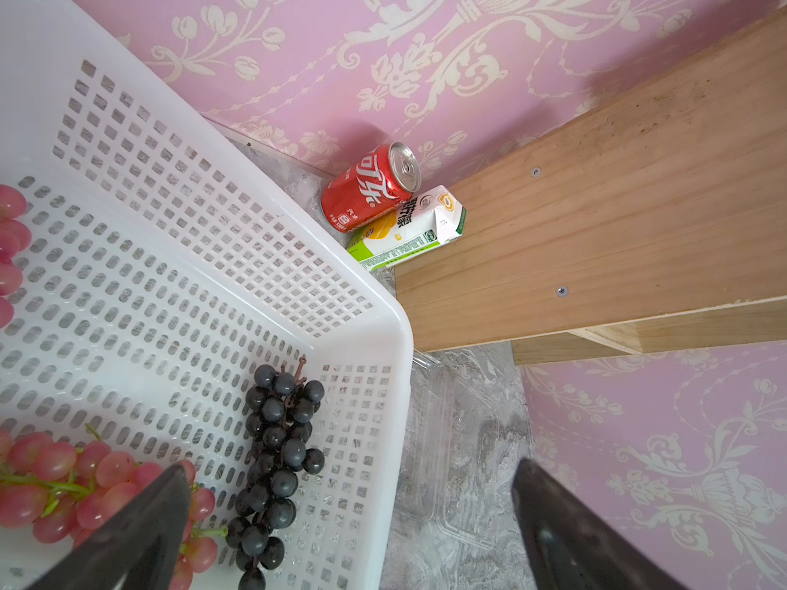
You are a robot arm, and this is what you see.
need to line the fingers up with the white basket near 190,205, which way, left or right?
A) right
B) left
B
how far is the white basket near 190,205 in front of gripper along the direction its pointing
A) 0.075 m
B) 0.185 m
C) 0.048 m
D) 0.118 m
B
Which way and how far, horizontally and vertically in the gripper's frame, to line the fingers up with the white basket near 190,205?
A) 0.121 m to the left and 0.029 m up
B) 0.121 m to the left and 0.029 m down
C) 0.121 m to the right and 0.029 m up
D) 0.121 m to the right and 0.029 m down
A
